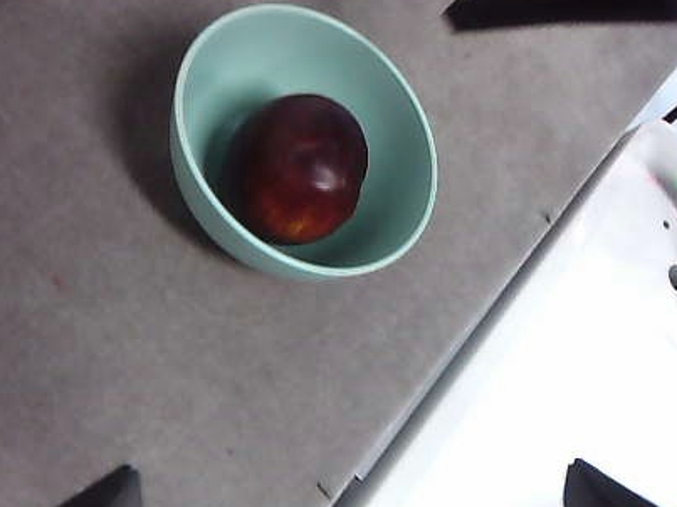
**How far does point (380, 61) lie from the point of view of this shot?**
Roughly 0.352 meters.

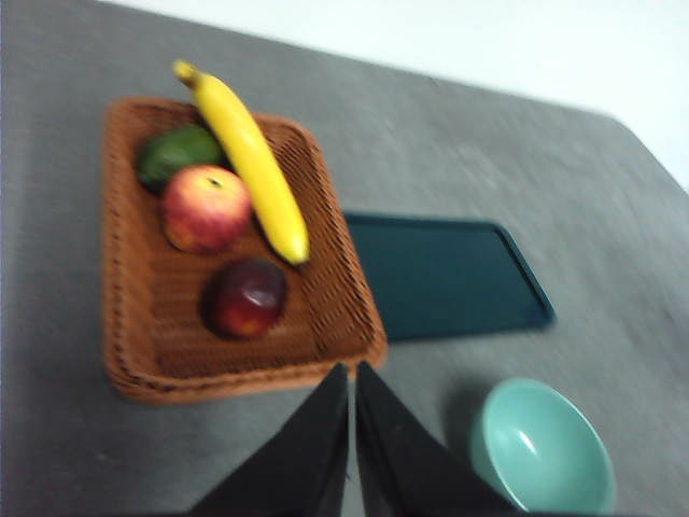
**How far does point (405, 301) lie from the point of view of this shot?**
Roughly 0.498 meters.

